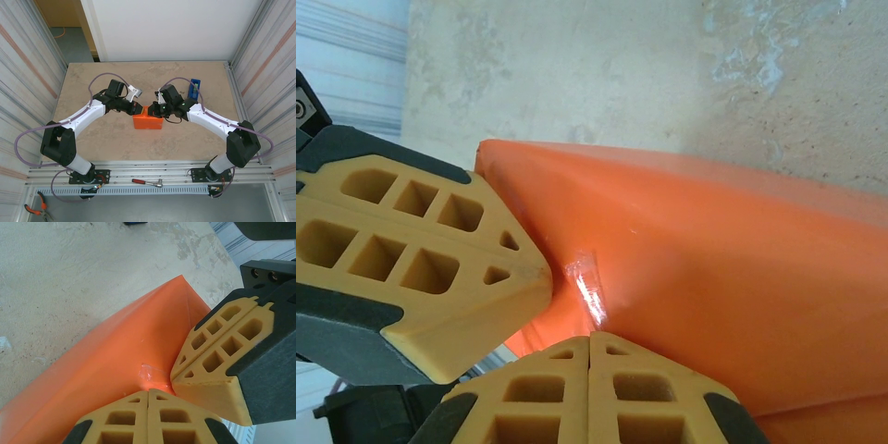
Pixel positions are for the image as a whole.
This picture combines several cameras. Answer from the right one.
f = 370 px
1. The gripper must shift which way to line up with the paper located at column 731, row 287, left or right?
right
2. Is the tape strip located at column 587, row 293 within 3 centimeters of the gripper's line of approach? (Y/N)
Y
